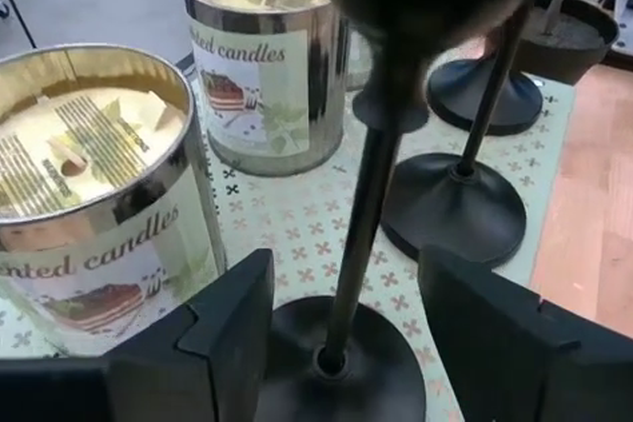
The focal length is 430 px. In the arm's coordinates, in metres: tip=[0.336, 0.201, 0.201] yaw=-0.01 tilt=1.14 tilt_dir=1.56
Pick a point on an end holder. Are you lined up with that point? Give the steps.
End holder: pixel (359, 208)
Going straight down, the gripper lands at: (332, 343)
Offset right in the picture ~ 0.001 m
Offset up in the picture ~ -0.007 m (measured parallel to the ground, though from here the point appears above the landing spot)
Picture right, in the arm's axes = (cos(yaw), sin(yaw)) = (cos(-0.01), sin(-0.01)) = (1.000, -0.010)
Picture up, in the arm's axes = (-sin(yaw), cos(yaw)) = (0.010, 1.000)
Move = offset right * picture right + offset up * picture up = 0.001 * (1.000, -0.010) + (-0.007) * (0.010, 1.000) = (0.001, -0.007) m
New position = tip + move = (0.336, 0.201) + (0.001, -0.007) = (0.337, 0.194) m
Length of the move = sqrt(0.001**2 + (-0.007)**2) = 0.007 m
Lined up (within 0.02 m)? 0.007 < 0.02, so yes
